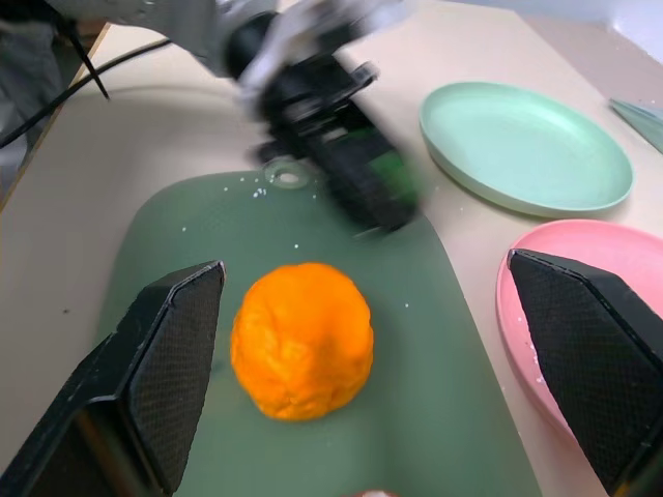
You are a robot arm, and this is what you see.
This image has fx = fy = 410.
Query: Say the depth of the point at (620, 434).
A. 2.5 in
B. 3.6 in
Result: A
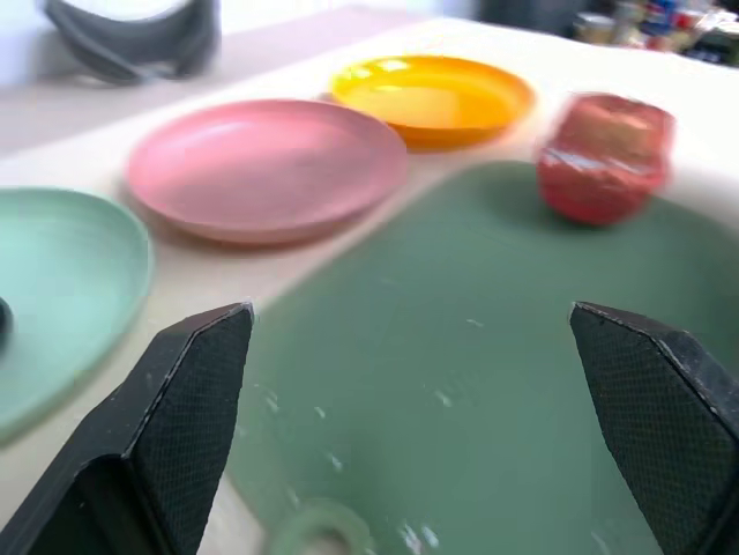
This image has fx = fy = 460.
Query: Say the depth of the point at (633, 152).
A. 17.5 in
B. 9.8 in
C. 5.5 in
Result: B
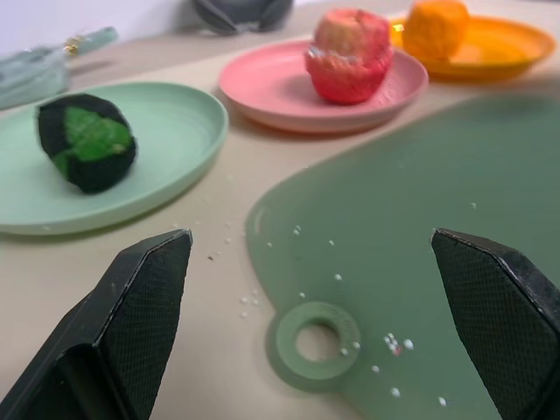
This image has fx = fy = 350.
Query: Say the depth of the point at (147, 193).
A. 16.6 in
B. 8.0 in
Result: B
